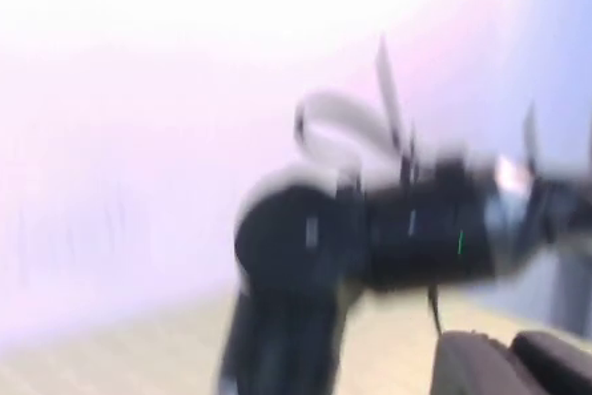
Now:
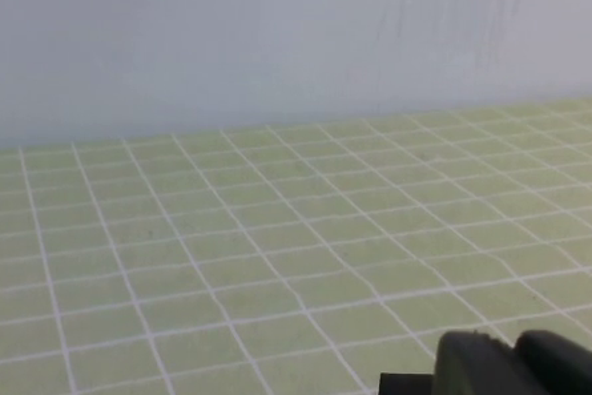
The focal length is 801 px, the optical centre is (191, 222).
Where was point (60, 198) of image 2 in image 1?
out of view
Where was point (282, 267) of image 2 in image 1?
out of view
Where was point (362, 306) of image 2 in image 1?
out of view
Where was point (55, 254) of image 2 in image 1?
out of view
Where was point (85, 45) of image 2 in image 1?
out of view
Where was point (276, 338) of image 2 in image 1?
out of view
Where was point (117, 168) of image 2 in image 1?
out of view
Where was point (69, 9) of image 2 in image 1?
out of view
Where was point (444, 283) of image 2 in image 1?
out of view
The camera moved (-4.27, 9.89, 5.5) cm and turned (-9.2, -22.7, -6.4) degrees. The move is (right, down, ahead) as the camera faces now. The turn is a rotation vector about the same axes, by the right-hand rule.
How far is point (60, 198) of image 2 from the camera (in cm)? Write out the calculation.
Match in image 1: out of view, so can't triangulate
Estimated depth ~ 63.4 cm
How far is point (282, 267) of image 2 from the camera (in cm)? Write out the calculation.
Match in image 1: out of view, so can't triangulate
Estimated depth ~ 52.6 cm
